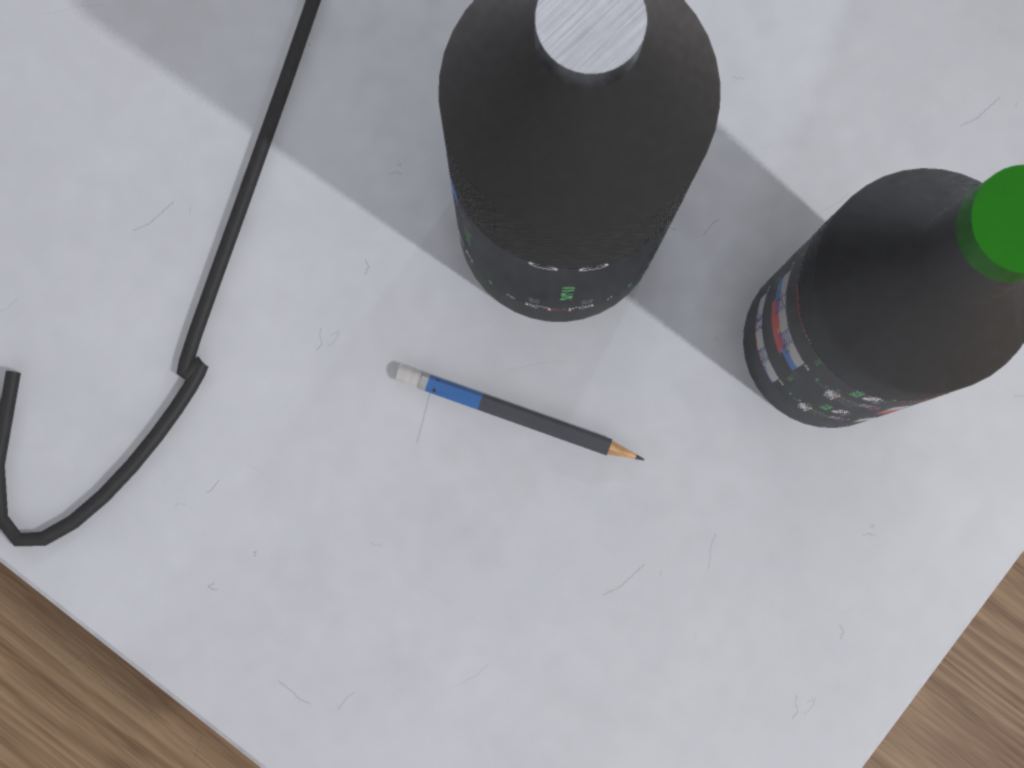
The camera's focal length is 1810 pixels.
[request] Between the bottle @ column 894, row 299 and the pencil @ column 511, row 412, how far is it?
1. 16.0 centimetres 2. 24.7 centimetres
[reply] 2
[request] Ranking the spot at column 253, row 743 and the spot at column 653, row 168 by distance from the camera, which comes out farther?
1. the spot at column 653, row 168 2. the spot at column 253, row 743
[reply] 2
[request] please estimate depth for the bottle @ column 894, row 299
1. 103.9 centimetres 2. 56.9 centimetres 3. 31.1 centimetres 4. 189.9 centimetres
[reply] 2
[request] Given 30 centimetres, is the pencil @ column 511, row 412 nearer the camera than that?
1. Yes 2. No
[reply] 2
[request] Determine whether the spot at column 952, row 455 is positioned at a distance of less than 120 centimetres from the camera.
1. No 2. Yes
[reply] 2
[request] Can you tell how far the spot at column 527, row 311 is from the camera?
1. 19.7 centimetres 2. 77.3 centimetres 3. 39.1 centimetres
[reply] 2
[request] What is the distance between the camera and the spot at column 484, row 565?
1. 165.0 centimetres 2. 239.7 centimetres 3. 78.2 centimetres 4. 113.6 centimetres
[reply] 3
